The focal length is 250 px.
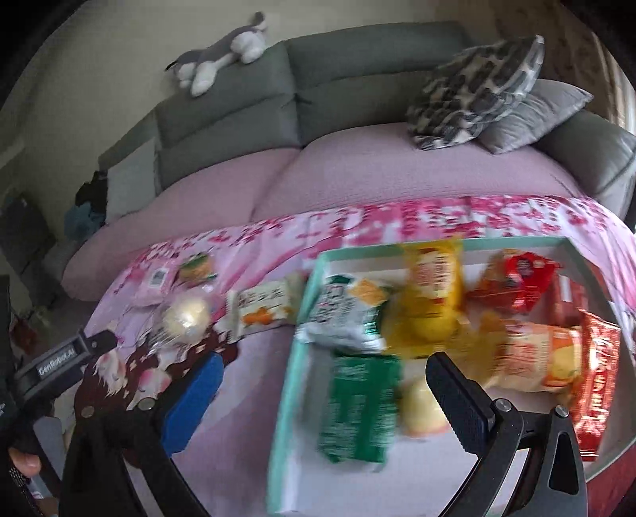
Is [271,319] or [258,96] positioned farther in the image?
[258,96]

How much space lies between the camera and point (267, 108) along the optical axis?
2.532ft

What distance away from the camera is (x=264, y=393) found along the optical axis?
18.1 centimetres

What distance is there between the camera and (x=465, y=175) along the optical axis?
33.3cm

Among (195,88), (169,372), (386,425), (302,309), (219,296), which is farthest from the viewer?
(195,88)

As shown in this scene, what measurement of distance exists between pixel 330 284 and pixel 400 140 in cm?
44.5

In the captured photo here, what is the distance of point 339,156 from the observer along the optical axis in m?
0.492

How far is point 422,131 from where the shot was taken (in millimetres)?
418

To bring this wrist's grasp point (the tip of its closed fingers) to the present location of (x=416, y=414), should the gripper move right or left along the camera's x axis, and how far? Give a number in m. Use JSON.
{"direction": "right", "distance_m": 0.054}

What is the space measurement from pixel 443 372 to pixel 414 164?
405 millimetres

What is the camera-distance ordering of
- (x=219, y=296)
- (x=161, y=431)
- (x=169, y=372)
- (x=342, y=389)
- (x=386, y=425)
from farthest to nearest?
1. (x=219, y=296)
2. (x=169, y=372)
3. (x=342, y=389)
4. (x=386, y=425)
5. (x=161, y=431)

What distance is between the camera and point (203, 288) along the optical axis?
25.0cm

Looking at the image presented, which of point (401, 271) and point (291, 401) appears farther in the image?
point (401, 271)

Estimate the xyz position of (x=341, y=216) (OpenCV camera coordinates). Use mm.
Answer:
(26, -89, 335)

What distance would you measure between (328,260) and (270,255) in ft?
0.324

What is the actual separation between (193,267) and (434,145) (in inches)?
18.87

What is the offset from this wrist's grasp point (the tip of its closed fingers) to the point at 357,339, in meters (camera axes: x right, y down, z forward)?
(0.023, 0.004, 0.036)

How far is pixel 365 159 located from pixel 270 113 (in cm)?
60.3

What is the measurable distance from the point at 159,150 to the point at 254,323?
131.3 centimetres

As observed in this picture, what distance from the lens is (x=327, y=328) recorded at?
0.569ft

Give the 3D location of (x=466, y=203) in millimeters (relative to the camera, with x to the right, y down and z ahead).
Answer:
(205, -110, 291)

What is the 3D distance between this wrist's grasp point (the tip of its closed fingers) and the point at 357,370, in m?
0.036

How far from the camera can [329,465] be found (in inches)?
5.08

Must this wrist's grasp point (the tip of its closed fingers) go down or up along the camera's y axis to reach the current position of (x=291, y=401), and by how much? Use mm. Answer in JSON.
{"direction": "down", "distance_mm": 45}

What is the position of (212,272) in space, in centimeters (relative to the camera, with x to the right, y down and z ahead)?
(-14.8, -1.1, 30.5)

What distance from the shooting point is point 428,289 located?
15.4cm

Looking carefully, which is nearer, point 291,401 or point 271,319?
point 291,401
